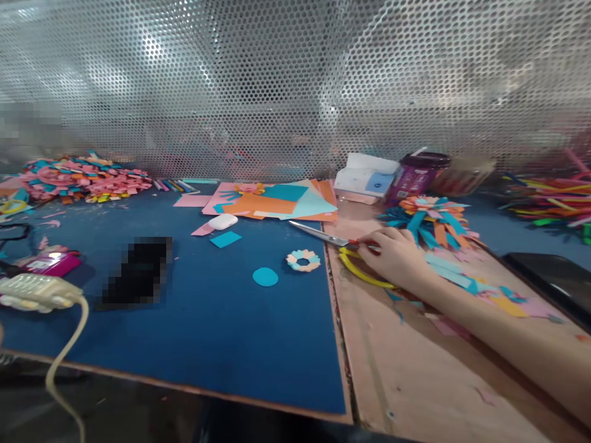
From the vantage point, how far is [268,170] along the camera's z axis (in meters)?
0.642

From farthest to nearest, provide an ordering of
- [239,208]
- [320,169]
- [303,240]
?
[320,169] > [239,208] > [303,240]

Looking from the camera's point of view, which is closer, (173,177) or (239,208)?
(239,208)

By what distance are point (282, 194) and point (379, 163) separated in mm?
238

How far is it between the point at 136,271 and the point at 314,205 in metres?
0.397

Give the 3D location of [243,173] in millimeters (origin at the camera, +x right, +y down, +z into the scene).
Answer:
(-186, -225, 659)

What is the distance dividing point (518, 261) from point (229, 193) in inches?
22.50

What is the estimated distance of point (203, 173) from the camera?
27.17 inches

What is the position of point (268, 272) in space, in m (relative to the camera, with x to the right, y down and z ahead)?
(-0.043, 0.104, 0.295)

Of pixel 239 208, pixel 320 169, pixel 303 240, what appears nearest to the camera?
pixel 303 240

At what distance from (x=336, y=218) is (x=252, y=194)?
0.776 ft

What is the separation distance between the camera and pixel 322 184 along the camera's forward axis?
0.571m

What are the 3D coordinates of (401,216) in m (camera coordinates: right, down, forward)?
(0.214, -0.014, 0.456)

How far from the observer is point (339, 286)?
0.976ft

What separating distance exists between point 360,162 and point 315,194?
5.47 inches

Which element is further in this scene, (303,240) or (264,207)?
(264,207)

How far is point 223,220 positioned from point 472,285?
0.421 metres

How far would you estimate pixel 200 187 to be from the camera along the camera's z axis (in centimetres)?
56.8

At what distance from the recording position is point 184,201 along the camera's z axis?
478mm

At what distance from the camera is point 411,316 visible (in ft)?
0.889

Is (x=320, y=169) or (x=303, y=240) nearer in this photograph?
(x=303, y=240)

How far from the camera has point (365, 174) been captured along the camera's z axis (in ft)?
1.607

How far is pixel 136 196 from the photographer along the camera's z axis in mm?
497
